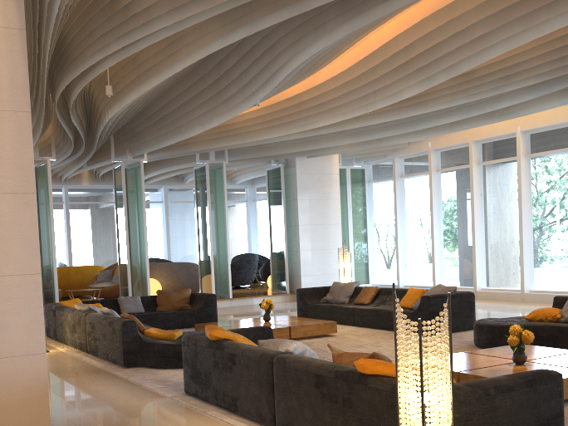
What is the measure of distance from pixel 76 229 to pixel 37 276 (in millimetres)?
17873

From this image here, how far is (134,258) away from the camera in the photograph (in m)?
17.0

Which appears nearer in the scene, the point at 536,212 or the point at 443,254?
the point at 536,212

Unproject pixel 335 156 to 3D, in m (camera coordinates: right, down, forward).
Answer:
(1.31, -1.41, 18.70)

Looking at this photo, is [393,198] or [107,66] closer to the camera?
[107,66]

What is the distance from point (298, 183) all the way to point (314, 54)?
930 cm

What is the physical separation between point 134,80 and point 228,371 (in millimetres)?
5392

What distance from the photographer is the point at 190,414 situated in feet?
20.0

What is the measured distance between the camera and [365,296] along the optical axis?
1251 cm

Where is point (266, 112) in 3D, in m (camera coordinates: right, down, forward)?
(-0.31, -1.84, 13.81)

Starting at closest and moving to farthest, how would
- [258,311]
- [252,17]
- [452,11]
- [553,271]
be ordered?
[252,17]
[452,11]
[553,271]
[258,311]

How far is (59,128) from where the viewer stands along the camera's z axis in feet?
48.0

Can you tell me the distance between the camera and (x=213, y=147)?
15699mm

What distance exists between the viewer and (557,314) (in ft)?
28.6

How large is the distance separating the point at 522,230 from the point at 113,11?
1019cm

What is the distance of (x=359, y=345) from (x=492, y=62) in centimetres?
450

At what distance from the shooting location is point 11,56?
580 centimetres

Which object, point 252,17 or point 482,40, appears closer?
point 252,17

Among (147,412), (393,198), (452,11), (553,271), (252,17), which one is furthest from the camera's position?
(393,198)

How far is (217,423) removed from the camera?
226 inches

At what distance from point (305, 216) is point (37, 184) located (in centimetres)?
619

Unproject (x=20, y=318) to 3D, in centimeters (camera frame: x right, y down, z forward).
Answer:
(-203, 81, 569)

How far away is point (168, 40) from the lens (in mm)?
8700
